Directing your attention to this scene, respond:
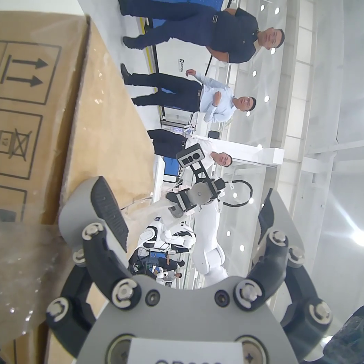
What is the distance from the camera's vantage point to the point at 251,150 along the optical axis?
15.610ft

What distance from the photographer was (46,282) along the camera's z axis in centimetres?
8.4

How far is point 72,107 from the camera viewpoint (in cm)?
8.7

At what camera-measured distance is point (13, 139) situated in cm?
7.6

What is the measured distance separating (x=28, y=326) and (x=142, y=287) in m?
0.068

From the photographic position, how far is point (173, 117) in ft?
17.608

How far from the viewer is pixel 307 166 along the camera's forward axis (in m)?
4.270

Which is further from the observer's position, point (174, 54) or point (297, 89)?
point (297, 89)

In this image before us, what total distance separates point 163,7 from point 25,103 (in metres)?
2.250

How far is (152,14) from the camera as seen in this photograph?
1.609 m

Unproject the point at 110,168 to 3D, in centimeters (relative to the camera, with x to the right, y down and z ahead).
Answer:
(-6.0, -1.1, 13.9)

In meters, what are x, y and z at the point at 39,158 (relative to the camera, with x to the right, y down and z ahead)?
(-0.068, -0.011, 0.078)

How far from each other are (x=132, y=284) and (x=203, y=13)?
2.242 metres

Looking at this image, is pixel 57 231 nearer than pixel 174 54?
Yes

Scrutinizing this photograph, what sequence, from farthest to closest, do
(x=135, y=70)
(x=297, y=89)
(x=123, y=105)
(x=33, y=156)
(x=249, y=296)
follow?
1. (x=297, y=89)
2. (x=135, y=70)
3. (x=123, y=105)
4. (x=33, y=156)
5. (x=249, y=296)

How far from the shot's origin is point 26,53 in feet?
0.257

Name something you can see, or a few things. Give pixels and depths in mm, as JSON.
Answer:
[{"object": "box", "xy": [15, 104], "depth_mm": 77}]

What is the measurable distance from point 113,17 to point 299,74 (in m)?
4.795
